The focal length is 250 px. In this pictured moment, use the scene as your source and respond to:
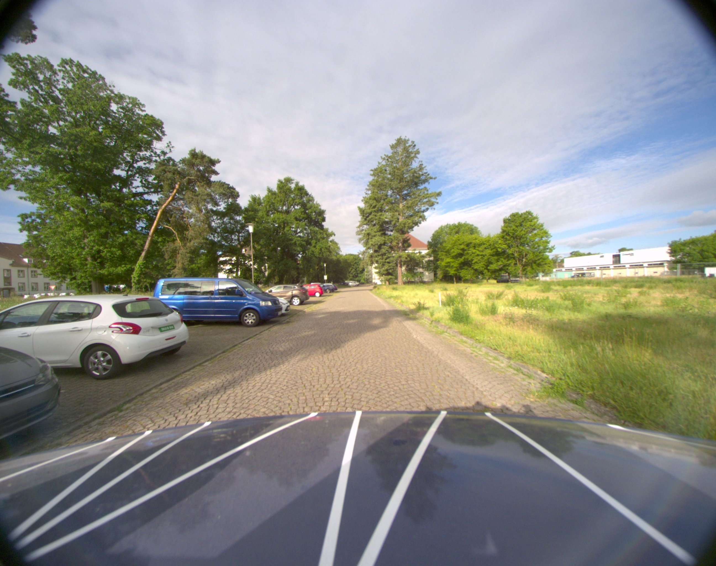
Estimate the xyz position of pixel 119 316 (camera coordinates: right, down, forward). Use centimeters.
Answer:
(-451, 57, 473)

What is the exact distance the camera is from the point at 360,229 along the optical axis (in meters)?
55.3

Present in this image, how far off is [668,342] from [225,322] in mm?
12612

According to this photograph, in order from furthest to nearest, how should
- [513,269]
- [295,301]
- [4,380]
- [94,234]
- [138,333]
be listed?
[513,269]
[94,234]
[295,301]
[138,333]
[4,380]

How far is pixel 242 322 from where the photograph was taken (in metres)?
9.63

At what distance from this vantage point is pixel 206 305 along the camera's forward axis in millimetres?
9952

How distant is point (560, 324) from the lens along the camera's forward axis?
849cm

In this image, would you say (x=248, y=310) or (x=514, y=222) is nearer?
(x=248, y=310)

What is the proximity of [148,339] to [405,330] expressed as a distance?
6.87 meters

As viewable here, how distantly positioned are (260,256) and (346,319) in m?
44.2

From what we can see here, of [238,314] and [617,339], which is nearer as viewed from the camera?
[617,339]

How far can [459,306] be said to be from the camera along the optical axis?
35.2 ft

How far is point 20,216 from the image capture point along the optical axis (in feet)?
142

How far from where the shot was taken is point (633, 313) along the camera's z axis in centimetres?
888

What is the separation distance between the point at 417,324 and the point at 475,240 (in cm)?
4652

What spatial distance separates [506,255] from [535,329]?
3912 cm

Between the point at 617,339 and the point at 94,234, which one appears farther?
the point at 94,234

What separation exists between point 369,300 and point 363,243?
118ft

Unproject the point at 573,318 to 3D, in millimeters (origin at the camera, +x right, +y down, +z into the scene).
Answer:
(7442, 1146, 8751)

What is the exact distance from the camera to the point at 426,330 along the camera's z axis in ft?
29.1

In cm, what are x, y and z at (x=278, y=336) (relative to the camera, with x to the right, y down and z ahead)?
(-268, 166, 832)

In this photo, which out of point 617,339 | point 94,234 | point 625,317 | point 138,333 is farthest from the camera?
point 94,234

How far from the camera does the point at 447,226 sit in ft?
245
